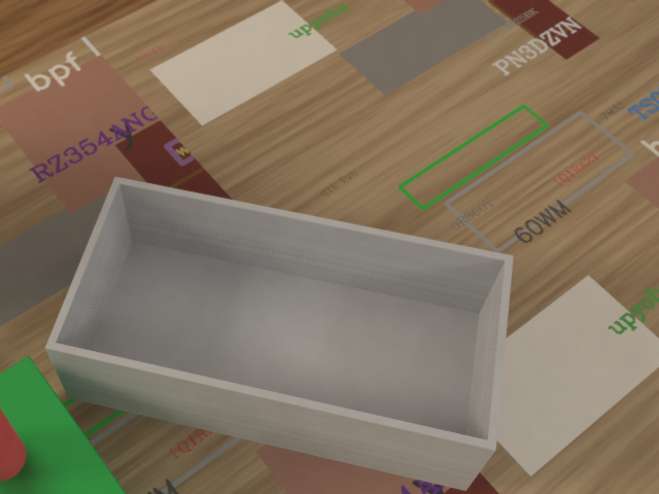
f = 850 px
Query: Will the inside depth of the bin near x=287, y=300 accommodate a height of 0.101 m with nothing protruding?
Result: No
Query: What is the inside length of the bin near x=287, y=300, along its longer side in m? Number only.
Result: 0.164
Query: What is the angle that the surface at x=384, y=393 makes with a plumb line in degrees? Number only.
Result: 90
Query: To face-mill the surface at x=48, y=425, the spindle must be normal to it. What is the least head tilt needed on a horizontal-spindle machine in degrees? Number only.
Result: 90
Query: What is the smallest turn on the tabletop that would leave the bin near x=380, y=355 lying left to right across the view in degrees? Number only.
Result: 11
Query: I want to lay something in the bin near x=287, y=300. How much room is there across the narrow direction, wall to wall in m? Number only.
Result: 0.078
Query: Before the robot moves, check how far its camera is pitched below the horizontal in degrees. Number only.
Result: 57
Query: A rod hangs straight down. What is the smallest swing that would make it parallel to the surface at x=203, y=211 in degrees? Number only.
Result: 0
